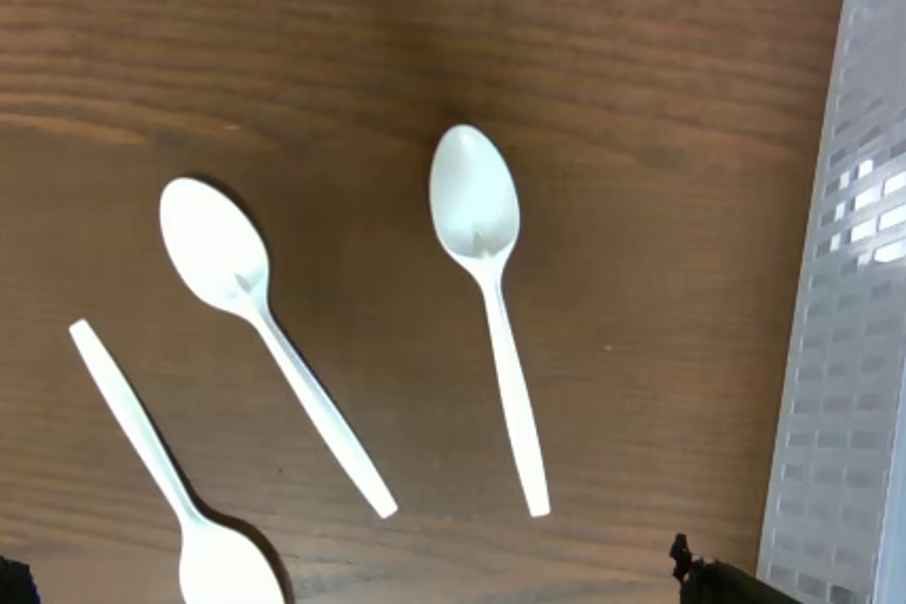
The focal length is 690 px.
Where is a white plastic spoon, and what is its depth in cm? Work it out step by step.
Position in the image: (476, 205)
Edges: (458, 125), (537, 517)
Apparent size = √((537 − 458)² + (517 − 125)²) = 400 px
Physical size ≈ 17.1 cm
Depth = focal length × physical size / apparent size = 690 × 17.1 / 400 = 29.5 cm
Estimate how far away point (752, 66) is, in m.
0.31
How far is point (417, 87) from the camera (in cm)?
31.4
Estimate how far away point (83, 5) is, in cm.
32.2
